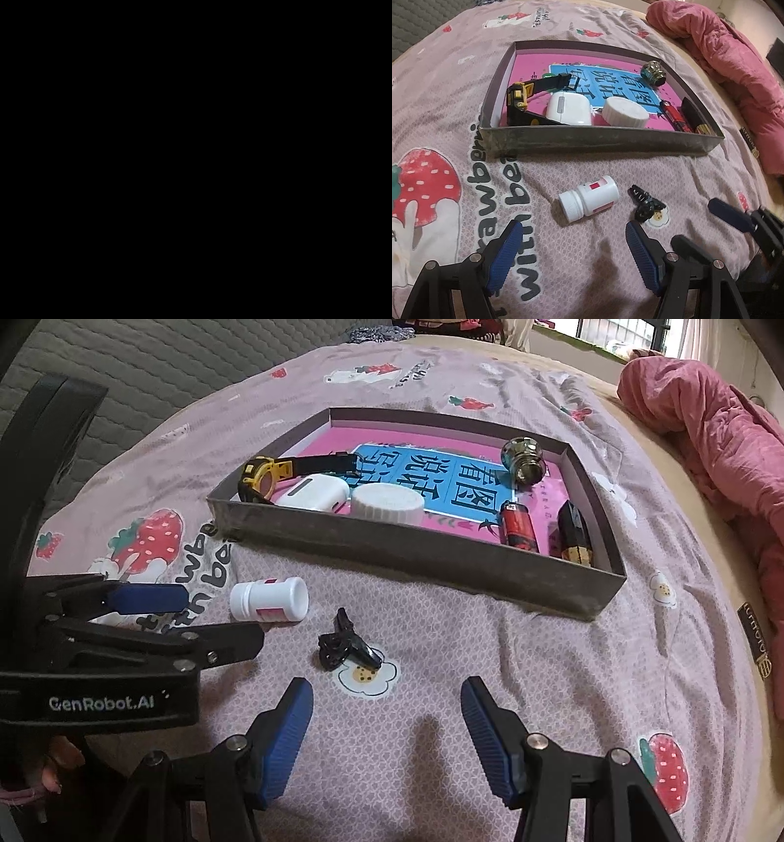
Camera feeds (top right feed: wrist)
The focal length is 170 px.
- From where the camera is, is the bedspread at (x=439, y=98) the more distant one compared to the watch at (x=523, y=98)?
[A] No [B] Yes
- [B]
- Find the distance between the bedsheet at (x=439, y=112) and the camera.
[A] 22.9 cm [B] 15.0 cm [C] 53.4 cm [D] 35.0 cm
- [B]
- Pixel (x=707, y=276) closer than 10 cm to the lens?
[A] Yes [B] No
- [A]
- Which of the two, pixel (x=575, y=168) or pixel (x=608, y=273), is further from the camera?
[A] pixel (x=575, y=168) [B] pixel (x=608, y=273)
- [A]
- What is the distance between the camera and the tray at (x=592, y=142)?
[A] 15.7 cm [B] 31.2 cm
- [A]
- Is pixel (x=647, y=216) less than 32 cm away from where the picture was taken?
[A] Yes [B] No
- [A]
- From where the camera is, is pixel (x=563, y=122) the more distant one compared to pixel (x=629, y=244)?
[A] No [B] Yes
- [B]
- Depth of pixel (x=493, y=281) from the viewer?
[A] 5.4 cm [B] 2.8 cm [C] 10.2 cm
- [A]
